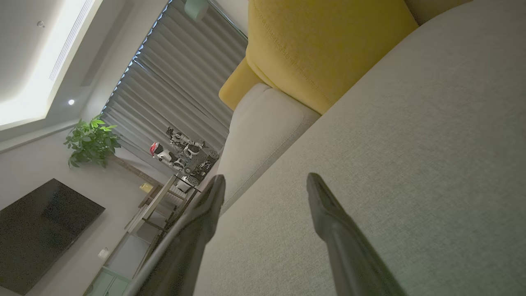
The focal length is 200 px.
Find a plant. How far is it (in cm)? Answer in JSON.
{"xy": [92, 139], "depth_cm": 294.0}
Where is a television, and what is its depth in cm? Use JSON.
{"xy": [46, 219], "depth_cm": 207.5}
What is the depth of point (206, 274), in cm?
37.8
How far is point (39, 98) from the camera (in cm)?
269.7
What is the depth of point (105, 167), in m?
3.204
